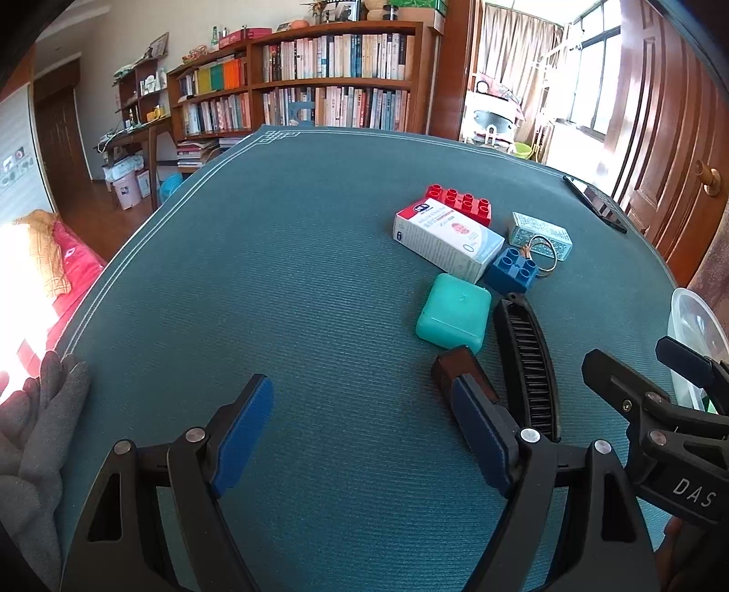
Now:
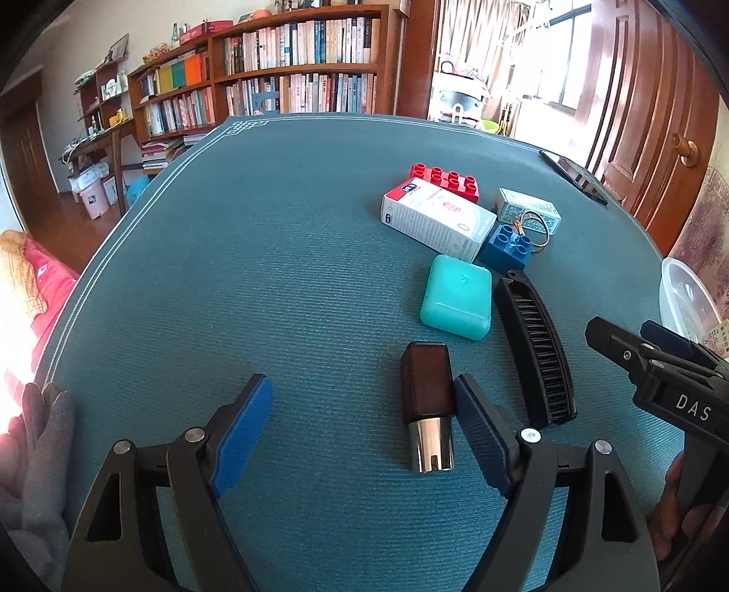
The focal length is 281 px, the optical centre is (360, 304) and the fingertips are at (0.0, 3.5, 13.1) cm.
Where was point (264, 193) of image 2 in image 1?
[287, 203]
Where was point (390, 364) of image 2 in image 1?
[381, 370]
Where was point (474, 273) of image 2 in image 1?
[474, 292]
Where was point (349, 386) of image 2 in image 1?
[342, 387]
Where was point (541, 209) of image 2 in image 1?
[553, 235]
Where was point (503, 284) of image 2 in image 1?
[502, 306]
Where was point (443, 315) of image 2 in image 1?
[436, 330]
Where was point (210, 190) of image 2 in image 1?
[237, 196]
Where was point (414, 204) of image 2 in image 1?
[423, 224]
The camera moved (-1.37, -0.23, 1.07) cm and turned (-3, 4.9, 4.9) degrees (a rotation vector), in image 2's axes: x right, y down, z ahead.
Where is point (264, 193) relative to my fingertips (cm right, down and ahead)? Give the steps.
Same point in image 1: (287, 203)
Lens distortion: too large to triangulate
Depth by eye ≈ 23.1 cm
Right of the camera ≈ -8.7 cm
Down from the camera ≈ -10.1 cm
Offset = (right, down, depth) − fingertips = (-8.7, -10.1, 23.1) − (0.0, 3.5, 13.1) = (-8.7, -13.6, 10.0) cm
Is that point where the fingertips would close? no
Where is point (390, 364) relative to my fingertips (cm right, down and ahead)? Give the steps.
Same point in image 1: (381, 370)
Lens distortion: small
Without the rotation = (381, 370) rotated by (3, -4.9, -4.9) degrees = (362, 353)
Parallax in x = 362 − 390 = -28 px
Pixels from centre = 362 − 360 = 2 px
Depth = (focal length × move right − pixels from centre × move ahead) ÷ parallax = (281 × (-1.37) − 2 × 1.07) ÷ (-28) = (-384.97 − 2.14) ÷ (-28) = -387.11 ÷ (-28) = 13.8 cm
Right of the camera = (x − centre x) × depth ÷ focal length = (390 − 360) × 13.8 ÷ 281 = 1.5 cm
Down from the camera = (y − centre y) × depth ÷ focal length = (364 − 304) × 13.8 ÷ 281 = 2.9 cm
Offset = (right, down, depth) − fingertips = (1.5, 2.9, 13.8) − (0.0, 3.5, 13.1) = (1.5, -0.6, 0.7) cm
Is that point where the fingertips would close? maybe
